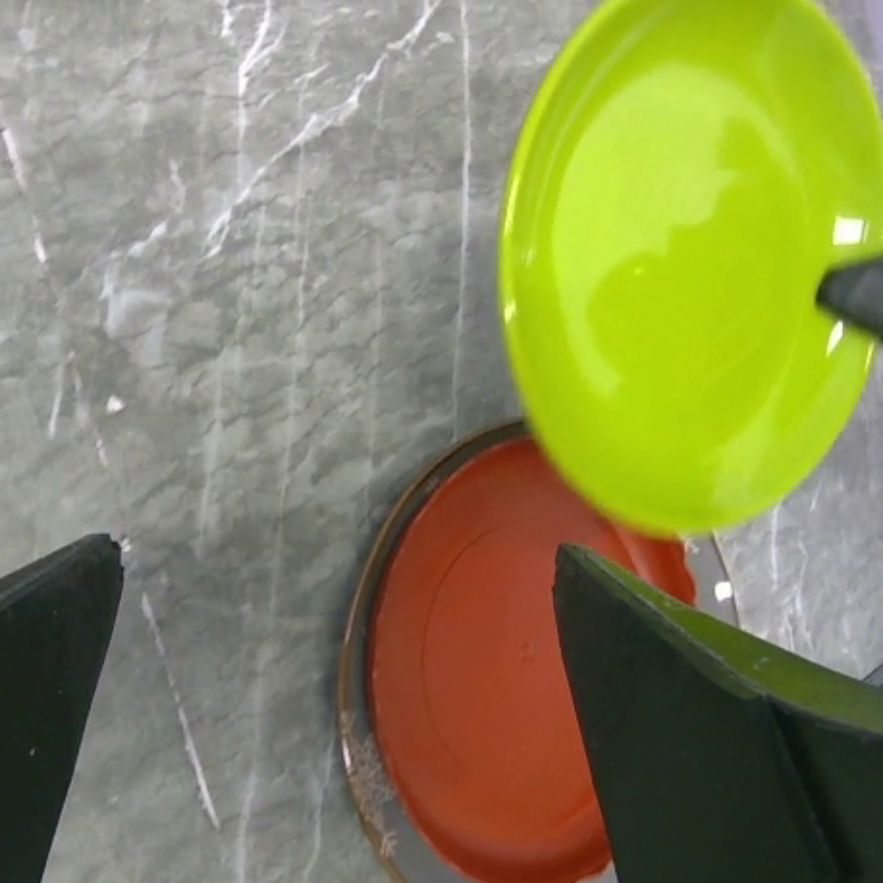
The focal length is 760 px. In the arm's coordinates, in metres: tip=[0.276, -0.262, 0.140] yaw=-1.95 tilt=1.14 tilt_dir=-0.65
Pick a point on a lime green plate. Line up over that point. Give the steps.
Lime green plate: pixel (700, 168)
Going straight down, the gripper lands at: (167, 576)
Gap right in the picture ≈ 0.115 m
Gap up in the picture ≈ 0.118 m
Picture right, in the arm's axes = (cos(yaw), sin(yaw)) = (cos(-1.95), sin(-1.95)) = (-0.370, -0.929)
Picture up, in the arm's axes = (-sin(yaw), cos(yaw)) = (0.929, -0.370)
Move = gap right · picture right + gap up · picture up = 0.115 · (-0.370, -0.929) + 0.118 · (0.929, -0.370) = (0.067, -0.150) m
Target = tip + move = (0.276, -0.262) + (0.067, -0.150) = (0.343, -0.412) m
Length of the move = √(0.067² + (-0.150)²) = 0.164 m
Lined up already (within 0.02 m)? 0.164 ≥ 0.02, so no
